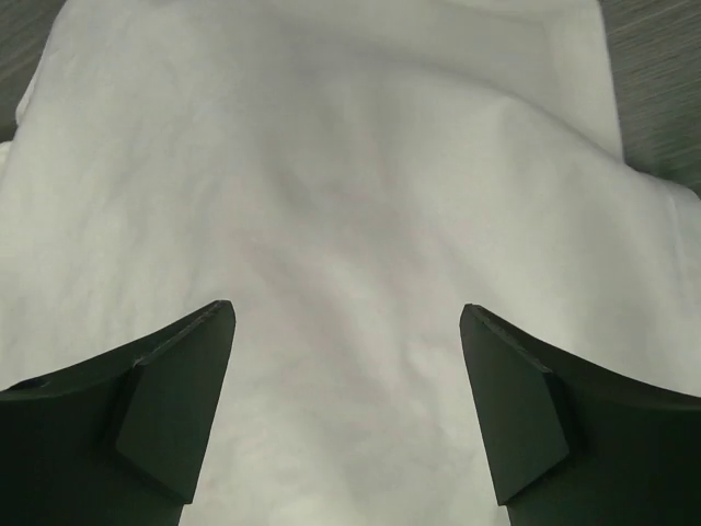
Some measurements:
The spot at x=27, y=346 farther than the spot at x=623, y=65 by in centimetres?
=> 14.1
The spot at x=18, y=144 farther than the spot at x=336, y=81 by in centimetres?
=> 4.5
The spot at x=242, y=194 farther than the spot at x=262, y=23 by in centimetres?
=> 4.1
Quick one: depth of the spot at x=597, y=87 in centimetres?
=> 22.0
The spot at x=262, y=23 and the spot at x=623, y=65: distance in centimetres?
=> 19.0
